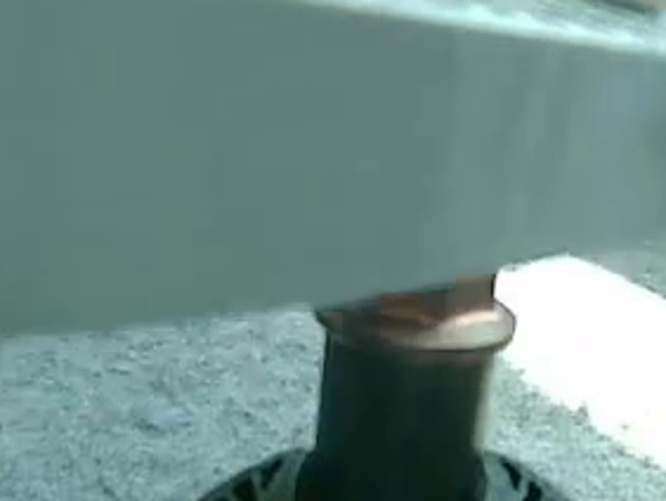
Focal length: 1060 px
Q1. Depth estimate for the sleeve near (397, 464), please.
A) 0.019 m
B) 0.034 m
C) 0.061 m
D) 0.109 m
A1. D

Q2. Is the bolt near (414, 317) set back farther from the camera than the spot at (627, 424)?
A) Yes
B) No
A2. B

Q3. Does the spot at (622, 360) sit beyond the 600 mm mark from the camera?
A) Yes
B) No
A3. B

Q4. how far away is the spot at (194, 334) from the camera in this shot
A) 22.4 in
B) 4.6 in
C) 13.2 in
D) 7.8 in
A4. C

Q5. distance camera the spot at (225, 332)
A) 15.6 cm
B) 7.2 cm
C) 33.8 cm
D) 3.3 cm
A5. C

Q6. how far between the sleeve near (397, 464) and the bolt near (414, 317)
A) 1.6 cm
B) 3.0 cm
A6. A

